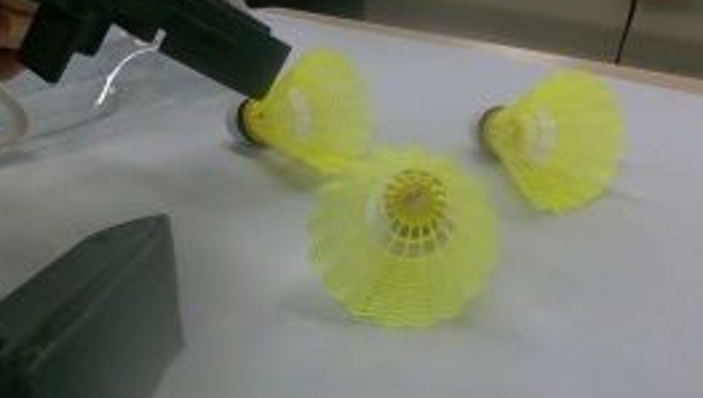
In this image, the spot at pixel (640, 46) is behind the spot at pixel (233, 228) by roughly 113.6cm.
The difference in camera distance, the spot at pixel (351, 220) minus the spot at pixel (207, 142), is -13.4cm.
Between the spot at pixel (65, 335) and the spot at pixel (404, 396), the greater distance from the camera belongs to the spot at pixel (404, 396).
